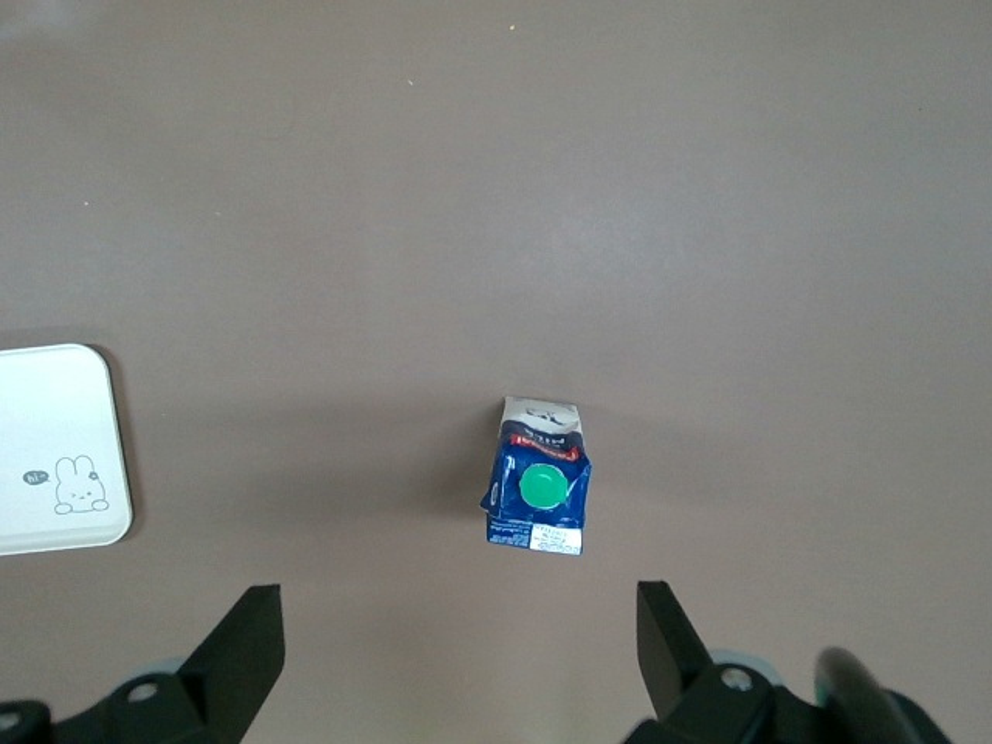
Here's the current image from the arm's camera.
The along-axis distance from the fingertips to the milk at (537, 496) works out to 0.265 meters.
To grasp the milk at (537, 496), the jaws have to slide right.
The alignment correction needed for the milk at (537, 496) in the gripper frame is 0.040 meters to the right and 0.060 meters down.
